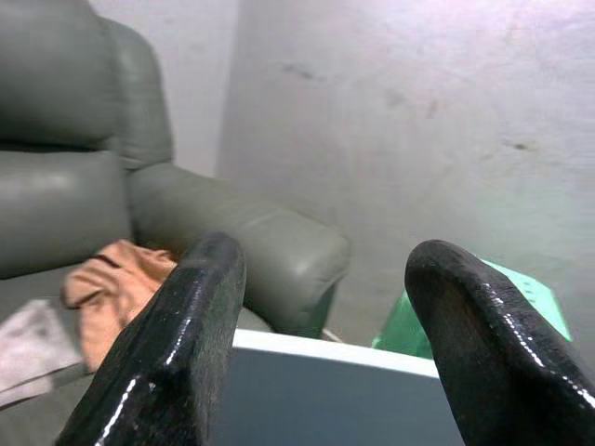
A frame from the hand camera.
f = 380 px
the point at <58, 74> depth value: 792 mm
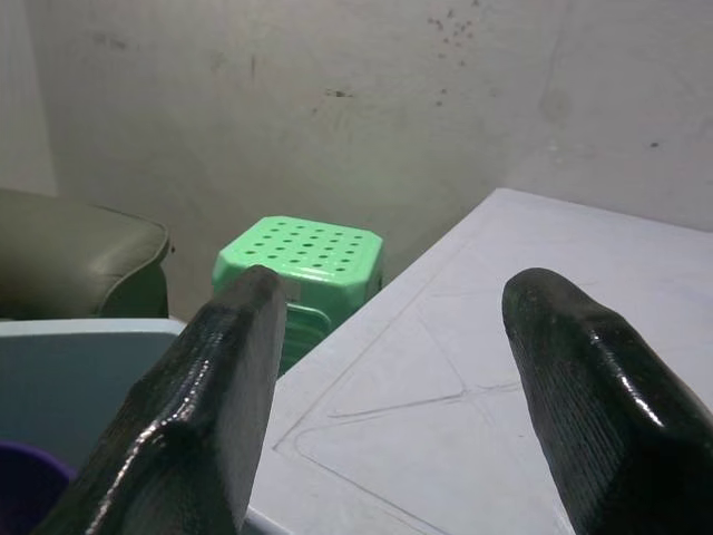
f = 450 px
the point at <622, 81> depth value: 811 mm
